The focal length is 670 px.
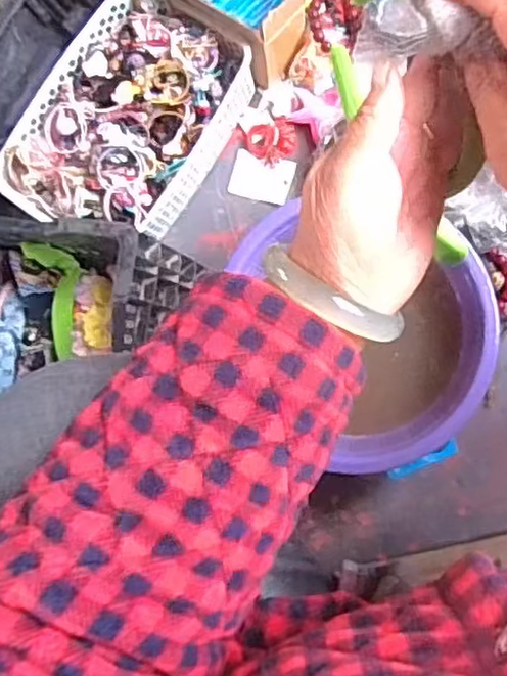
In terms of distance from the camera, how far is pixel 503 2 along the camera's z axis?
0.235 meters

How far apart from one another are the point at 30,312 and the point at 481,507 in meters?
0.536

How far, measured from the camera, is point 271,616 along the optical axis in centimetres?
36.2

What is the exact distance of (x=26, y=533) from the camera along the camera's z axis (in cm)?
29.4

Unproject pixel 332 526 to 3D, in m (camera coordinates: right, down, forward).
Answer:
(0.099, 0.215, 0.802)

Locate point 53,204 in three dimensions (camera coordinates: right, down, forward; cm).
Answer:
(-21.9, -15.7, 79.4)

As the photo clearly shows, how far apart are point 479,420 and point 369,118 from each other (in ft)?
1.864

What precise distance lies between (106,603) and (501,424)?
59.3 cm

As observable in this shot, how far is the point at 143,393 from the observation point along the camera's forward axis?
0.967ft

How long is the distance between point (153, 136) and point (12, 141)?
16.7 cm

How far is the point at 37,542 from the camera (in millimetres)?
289

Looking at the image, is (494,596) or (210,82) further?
(210,82)

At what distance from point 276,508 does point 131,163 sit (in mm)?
552

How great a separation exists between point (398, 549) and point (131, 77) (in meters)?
0.622

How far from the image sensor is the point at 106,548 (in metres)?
0.278

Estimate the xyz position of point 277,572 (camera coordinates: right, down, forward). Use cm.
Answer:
(1.9, 13.7, 42.0)

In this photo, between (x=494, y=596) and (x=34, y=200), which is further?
(x=34, y=200)

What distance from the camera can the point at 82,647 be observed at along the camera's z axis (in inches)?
10.77

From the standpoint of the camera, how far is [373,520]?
2.592 feet

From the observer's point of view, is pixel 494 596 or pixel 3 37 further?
pixel 3 37

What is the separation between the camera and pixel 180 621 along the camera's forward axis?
0.287 meters
